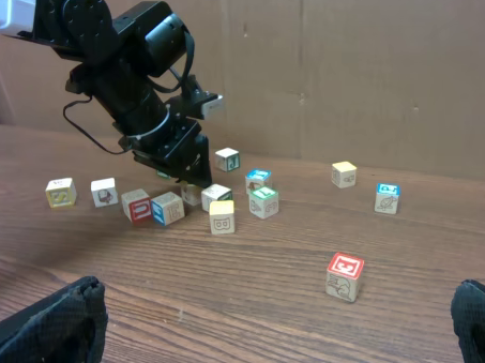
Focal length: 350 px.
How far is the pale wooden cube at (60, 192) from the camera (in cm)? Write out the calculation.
Physical size ≈ 3.8 cm
Endpoints: (58, 179), (63, 205)
Size in pixels = √((63 - 58)² + (205 - 179)²) = 26 px
Distance from the camera = focal length · physical size / size in pixels = 350 · 3.8 / 26 = 51.2 cm
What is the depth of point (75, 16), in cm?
29.9
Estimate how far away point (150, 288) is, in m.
0.352
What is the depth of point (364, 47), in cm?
54.8
